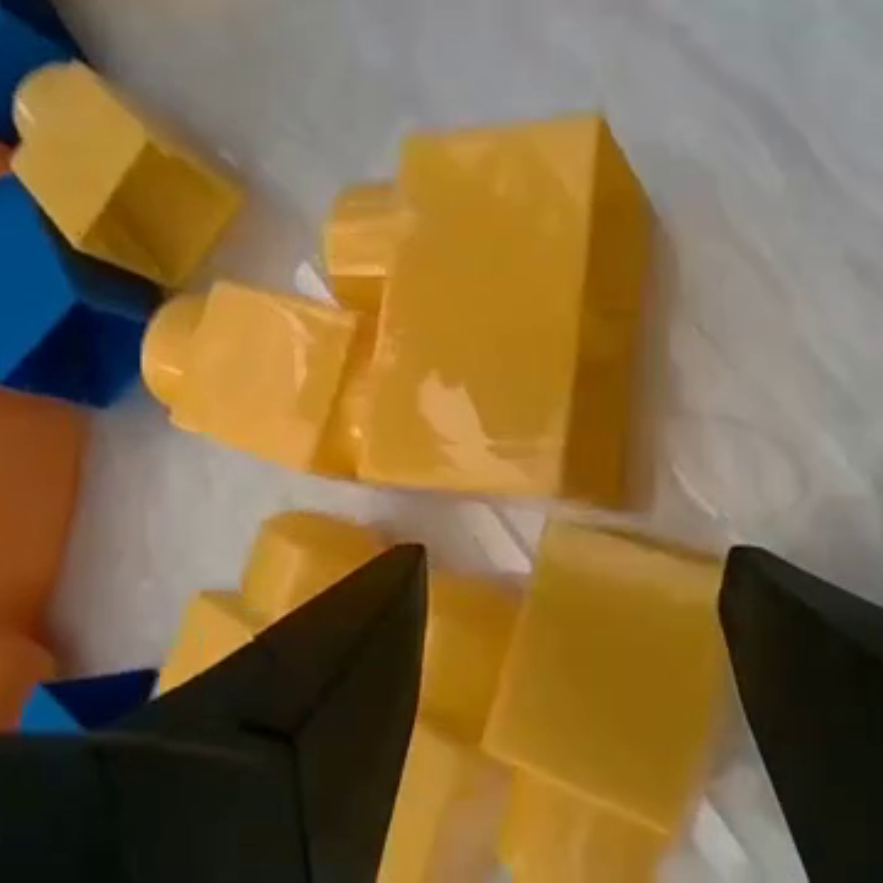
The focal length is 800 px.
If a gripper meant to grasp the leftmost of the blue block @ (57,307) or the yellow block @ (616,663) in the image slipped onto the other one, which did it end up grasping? the yellow block
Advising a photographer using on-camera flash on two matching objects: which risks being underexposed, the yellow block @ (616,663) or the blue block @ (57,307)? the blue block
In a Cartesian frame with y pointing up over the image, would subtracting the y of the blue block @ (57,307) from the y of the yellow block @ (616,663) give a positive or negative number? negative
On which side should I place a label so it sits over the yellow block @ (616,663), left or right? right
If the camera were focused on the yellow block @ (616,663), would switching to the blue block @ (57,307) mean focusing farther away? yes
